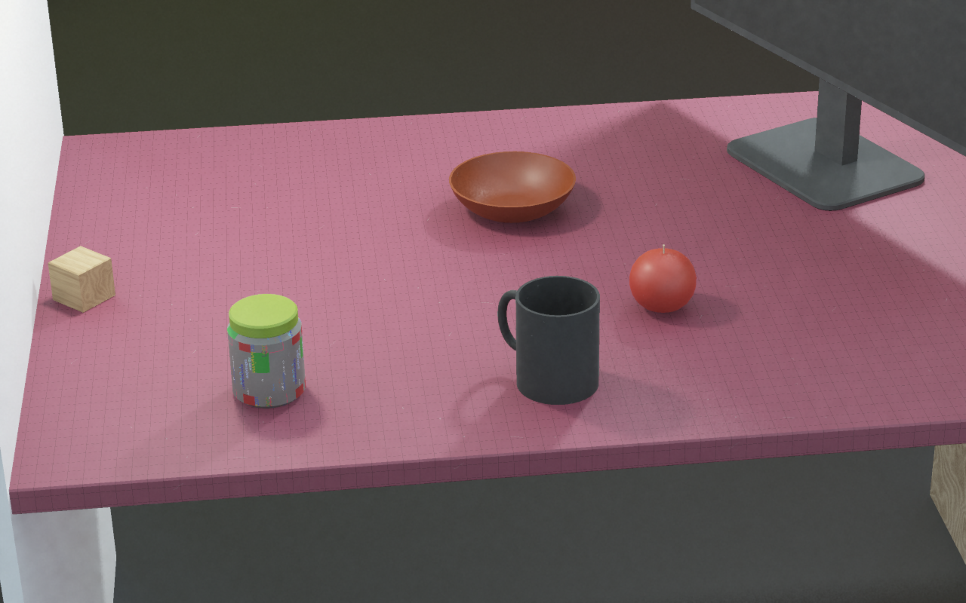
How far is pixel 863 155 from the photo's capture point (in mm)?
2711

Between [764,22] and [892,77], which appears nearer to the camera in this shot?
[892,77]

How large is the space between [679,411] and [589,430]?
0.100 m

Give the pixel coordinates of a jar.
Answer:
[266,351]

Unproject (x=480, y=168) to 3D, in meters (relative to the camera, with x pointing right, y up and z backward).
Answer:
(-0.003, 0.166, -2.652)

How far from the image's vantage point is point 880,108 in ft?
8.439

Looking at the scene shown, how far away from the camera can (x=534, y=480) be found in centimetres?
333.7

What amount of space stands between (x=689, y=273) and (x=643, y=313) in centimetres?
7.2

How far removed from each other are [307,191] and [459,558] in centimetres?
73.9

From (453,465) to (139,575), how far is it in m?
1.129

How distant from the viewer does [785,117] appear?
9.321 ft

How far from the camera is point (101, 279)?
2416 mm

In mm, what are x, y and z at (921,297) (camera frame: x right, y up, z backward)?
(496, 5, -2409)

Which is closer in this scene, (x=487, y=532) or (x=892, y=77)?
(x=892, y=77)

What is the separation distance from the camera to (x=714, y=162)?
2.724m

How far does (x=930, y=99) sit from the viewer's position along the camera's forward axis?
248.5 cm

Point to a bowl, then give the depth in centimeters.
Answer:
(512, 185), 265.5 centimeters

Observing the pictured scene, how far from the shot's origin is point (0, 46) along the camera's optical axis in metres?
2.263

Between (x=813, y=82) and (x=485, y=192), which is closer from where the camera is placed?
(x=485, y=192)
